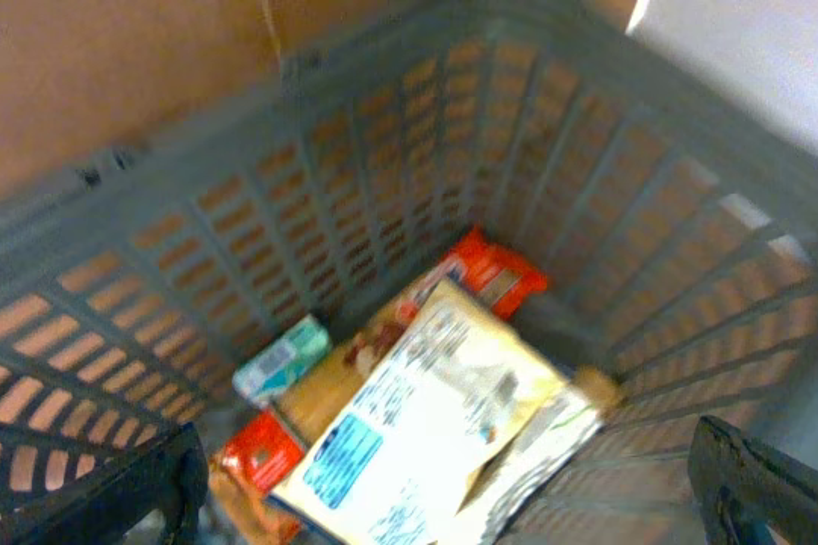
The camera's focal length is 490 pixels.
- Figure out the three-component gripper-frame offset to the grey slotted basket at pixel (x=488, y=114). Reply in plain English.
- About 1.1 inches to the right, 0.7 inches up and 12.3 inches forward.
